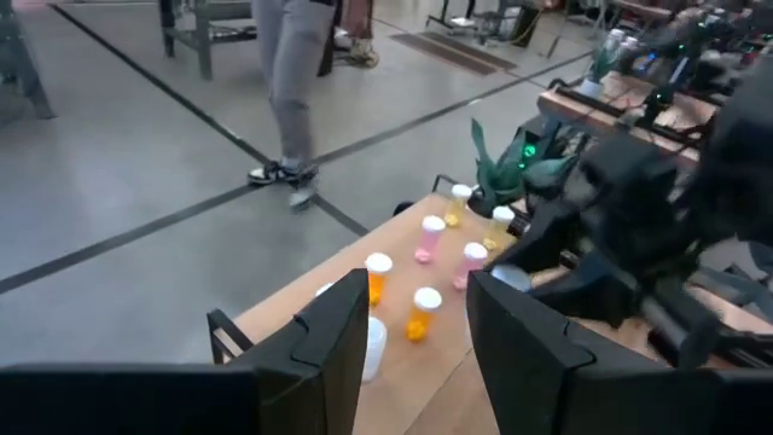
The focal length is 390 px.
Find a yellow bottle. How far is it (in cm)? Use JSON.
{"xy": [460, 191], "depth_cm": 56.0}
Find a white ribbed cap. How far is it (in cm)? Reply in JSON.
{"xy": [433, 224], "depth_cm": 48.5}
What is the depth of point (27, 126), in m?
2.216
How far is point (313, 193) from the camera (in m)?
2.223
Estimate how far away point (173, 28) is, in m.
3.204
